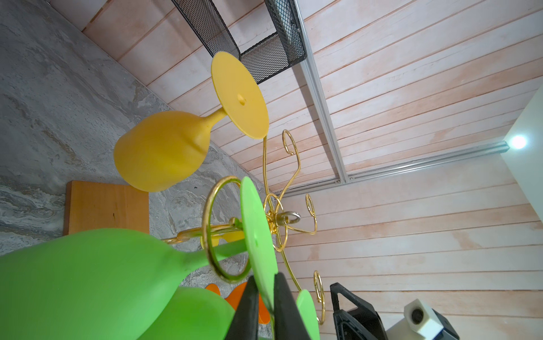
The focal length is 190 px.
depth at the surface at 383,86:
20.8 in.
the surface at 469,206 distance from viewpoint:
27.5 in.
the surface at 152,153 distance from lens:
7.8 in.
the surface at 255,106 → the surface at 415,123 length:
27.2 in.
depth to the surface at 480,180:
27.9 in.
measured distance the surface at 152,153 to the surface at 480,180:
41.5 in.
